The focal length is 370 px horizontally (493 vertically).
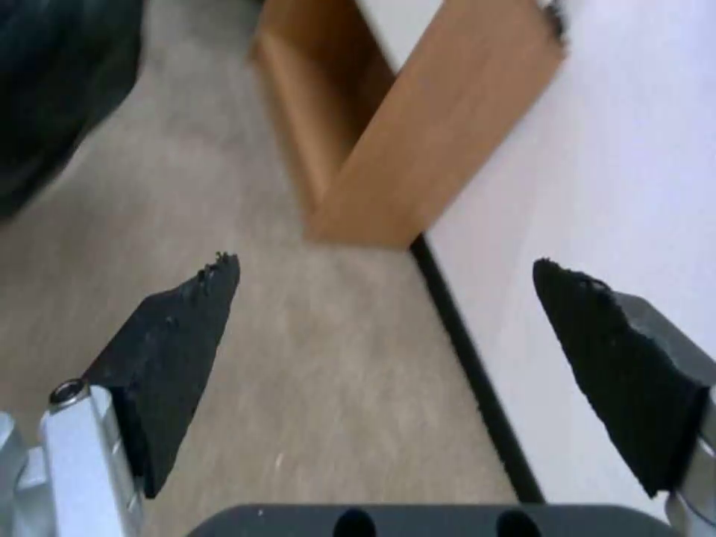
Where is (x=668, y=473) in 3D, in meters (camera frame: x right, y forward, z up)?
(0.065, 0.077, -0.032)

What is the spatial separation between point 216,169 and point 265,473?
1.237 ft

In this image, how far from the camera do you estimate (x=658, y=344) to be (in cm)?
8.0

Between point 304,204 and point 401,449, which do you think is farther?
point 304,204

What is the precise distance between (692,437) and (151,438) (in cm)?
11.0

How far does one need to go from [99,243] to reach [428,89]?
47.2 centimetres

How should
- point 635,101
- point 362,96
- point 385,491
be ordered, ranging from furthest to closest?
point 362,96 > point 635,101 > point 385,491

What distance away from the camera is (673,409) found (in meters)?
0.075

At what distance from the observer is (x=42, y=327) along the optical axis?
1.193 feet

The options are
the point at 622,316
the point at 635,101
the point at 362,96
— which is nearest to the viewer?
the point at 622,316

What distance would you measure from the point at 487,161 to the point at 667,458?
758mm

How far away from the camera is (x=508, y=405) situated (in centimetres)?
73.5

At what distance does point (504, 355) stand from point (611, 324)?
2.307 feet

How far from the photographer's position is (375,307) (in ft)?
2.338

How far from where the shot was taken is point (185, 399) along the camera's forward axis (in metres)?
0.088

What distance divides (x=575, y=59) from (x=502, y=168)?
189mm

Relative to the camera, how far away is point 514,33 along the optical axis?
0.559 m

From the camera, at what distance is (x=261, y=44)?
0.776m

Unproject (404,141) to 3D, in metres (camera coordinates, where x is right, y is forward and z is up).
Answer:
(0.075, 0.611, 0.161)

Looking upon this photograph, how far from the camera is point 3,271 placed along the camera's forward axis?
364mm

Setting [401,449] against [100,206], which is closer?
[100,206]

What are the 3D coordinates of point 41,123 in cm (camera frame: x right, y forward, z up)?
(-16.8, 19.2, 5.8)

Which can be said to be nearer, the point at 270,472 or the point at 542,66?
the point at 270,472
